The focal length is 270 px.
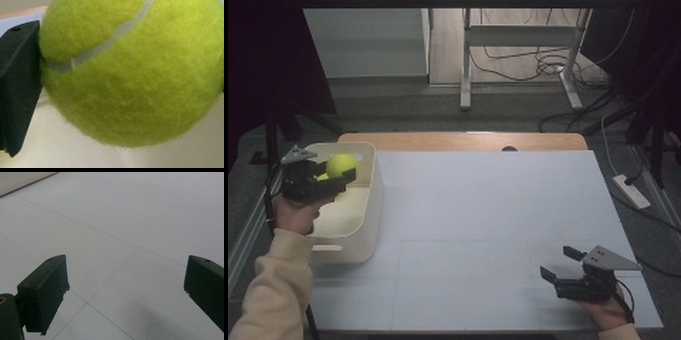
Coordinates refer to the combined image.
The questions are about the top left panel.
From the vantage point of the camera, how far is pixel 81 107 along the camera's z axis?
0.247 feet

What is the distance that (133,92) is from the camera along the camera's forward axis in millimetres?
66

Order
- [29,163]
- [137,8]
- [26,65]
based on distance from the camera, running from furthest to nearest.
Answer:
[29,163]
[26,65]
[137,8]

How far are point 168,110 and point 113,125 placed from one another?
0.015 metres

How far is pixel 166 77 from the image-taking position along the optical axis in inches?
2.54

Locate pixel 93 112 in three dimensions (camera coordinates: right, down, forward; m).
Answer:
(-0.005, 0.007, 0.074)

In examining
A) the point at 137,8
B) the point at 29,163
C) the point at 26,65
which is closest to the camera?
the point at 137,8

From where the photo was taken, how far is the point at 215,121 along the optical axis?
0.156 meters

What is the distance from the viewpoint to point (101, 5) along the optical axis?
0.065 m

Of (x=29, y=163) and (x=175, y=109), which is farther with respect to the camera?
(x=29, y=163)

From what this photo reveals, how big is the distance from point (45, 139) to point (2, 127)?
0.637ft

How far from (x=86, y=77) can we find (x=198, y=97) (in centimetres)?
2.9

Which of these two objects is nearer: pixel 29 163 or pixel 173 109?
pixel 173 109

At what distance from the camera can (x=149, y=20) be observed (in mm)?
62

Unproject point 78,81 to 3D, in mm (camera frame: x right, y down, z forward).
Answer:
(-9, -1, 72)

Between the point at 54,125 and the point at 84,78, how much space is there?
0.695 ft

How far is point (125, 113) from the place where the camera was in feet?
0.231

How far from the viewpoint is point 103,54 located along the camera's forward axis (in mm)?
66

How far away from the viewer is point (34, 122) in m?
0.271

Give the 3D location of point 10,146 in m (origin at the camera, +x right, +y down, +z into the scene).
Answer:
(-0.029, 0.018, 0.079)

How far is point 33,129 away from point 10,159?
0.033 m

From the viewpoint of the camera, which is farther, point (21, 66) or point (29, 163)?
point (29, 163)
